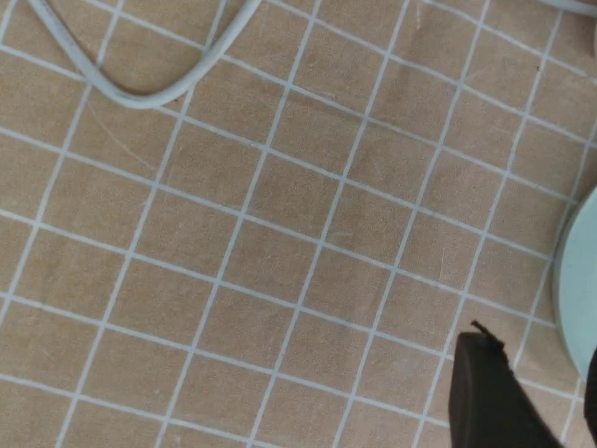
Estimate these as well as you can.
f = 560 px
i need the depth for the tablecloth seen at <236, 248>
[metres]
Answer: Roughly 0.320m.
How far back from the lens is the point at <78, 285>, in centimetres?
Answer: Roughly 30.5cm.
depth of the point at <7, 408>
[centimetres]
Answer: Roughly 29.8cm.
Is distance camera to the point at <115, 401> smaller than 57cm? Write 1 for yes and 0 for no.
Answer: 1
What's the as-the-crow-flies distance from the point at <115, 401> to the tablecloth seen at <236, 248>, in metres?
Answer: Roughly 0.104m.
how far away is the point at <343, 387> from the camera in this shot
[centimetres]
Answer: Roughly 33.3cm.
